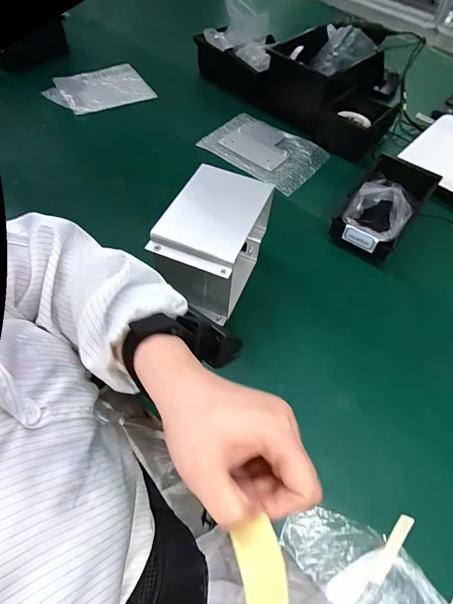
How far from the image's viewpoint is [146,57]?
944mm

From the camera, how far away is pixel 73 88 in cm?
74.3

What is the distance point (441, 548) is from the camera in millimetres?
597

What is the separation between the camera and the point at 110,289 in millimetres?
305

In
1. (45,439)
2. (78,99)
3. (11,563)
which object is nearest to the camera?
(11,563)

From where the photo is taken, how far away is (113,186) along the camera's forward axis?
70.3cm

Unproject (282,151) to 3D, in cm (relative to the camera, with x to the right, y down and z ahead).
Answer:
(10.8, -29.3, 71.2)

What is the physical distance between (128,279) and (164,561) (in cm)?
28.1

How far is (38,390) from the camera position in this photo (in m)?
0.275

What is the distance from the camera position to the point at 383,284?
57.2cm

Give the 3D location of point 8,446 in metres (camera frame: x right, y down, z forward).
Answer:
(-0.141, 0.093, 0.237)

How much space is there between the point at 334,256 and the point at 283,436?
1.396ft

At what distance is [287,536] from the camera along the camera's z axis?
0.363m

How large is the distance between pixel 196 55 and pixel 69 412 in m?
0.811

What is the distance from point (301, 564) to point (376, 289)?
15.28 inches

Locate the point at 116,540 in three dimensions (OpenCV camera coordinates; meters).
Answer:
(-0.078, 0.168, 0.259)

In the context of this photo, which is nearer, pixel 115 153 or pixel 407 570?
pixel 407 570

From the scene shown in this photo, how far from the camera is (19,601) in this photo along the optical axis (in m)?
0.200

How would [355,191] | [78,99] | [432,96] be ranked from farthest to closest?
1. [432,96]
2. [78,99]
3. [355,191]

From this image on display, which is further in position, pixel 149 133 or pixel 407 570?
pixel 149 133

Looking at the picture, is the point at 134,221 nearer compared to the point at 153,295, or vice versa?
the point at 153,295

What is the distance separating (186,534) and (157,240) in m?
0.322

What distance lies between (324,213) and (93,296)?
42.6 cm
